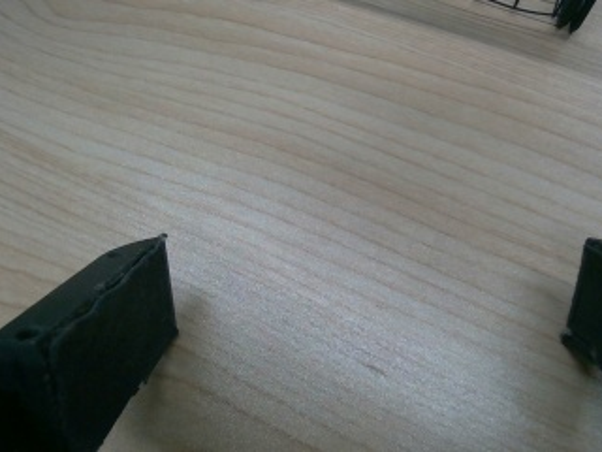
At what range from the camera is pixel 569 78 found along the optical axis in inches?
4.95

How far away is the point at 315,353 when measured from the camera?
9.6 cm

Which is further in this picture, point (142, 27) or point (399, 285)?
point (142, 27)

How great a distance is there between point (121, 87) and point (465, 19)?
12.0 centimetres

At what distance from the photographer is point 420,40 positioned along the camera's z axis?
0.14m

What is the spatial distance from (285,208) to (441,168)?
0.05m

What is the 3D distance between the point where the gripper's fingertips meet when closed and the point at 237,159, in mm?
46

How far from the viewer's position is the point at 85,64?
142 mm

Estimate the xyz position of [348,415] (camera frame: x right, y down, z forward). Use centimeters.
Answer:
(1.1, 4.2, 9.0)

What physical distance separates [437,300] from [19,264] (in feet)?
0.35

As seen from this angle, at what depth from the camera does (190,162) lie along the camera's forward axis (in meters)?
0.12

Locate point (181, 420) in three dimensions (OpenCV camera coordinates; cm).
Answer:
(-2.6, 4.3, 9.2)

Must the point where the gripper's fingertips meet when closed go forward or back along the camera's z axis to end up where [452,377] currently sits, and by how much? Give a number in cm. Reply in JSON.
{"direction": "back", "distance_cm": 2.0}

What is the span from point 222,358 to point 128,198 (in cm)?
5.3

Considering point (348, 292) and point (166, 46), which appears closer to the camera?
point (348, 292)

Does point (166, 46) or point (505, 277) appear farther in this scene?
point (166, 46)

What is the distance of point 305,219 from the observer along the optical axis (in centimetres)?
11.1

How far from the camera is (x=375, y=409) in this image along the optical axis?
0.09 m

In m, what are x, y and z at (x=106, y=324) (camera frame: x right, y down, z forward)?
(-0.029, 0.015, 0.064)

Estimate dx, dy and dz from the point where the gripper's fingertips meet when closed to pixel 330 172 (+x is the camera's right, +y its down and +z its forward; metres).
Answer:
(-0.010, -0.022, 0.006)

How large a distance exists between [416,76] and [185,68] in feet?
0.25

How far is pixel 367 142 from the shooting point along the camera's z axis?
0.396 feet

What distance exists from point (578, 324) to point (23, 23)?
19.5 centimetres

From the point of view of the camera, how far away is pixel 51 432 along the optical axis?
0.188 feet

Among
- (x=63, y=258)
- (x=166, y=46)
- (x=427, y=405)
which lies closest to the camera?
(x=427, y=405)

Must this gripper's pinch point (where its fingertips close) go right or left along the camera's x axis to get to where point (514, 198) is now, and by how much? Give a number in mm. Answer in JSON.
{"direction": "right", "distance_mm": 41}

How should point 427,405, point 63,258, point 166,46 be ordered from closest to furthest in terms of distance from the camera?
point 427,405 → point 63,258 → point 166,46
